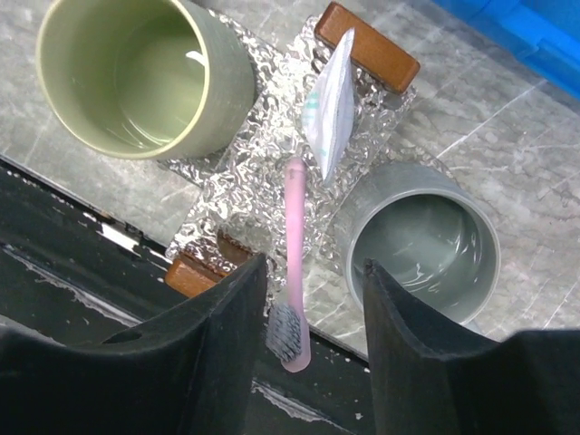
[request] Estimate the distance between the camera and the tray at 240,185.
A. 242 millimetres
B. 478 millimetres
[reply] A
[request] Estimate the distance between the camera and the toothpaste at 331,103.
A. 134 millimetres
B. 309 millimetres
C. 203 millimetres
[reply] A
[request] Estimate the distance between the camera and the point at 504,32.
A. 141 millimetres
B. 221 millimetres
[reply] B
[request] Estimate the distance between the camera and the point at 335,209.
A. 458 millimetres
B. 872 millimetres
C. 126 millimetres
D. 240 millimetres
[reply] D
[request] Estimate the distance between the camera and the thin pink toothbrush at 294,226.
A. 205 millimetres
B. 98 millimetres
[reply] A
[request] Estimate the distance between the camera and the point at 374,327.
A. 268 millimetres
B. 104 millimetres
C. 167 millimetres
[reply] B
